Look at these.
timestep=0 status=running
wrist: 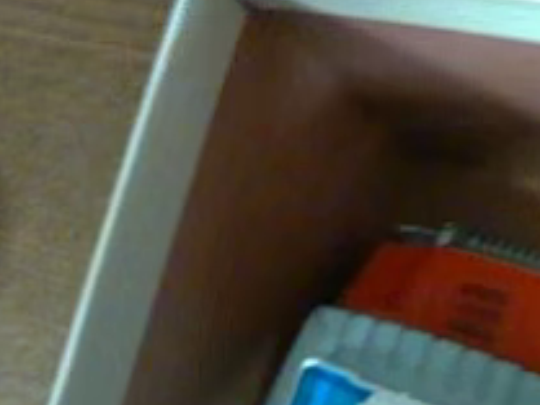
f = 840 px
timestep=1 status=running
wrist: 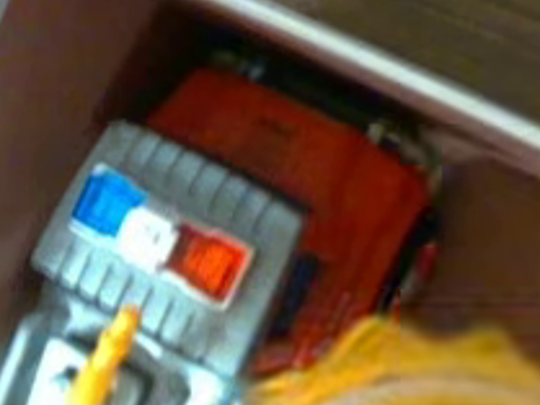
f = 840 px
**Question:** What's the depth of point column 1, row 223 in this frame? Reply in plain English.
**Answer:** Estimated at 15.4 centimeters.

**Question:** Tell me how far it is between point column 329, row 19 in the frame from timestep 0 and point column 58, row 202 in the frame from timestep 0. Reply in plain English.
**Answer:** I get 13.6 centimeters.

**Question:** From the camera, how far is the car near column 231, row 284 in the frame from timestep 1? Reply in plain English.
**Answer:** Around 13.6 centimeters.

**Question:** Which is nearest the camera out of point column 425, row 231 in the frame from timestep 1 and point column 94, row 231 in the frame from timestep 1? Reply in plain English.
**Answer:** I'd say point column 94, row 231 in the frame from timestep 1.

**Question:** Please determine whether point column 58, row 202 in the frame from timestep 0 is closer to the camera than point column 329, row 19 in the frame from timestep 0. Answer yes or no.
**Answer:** no

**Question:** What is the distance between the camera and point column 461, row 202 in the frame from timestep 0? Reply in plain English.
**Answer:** 18.2 centimeters.

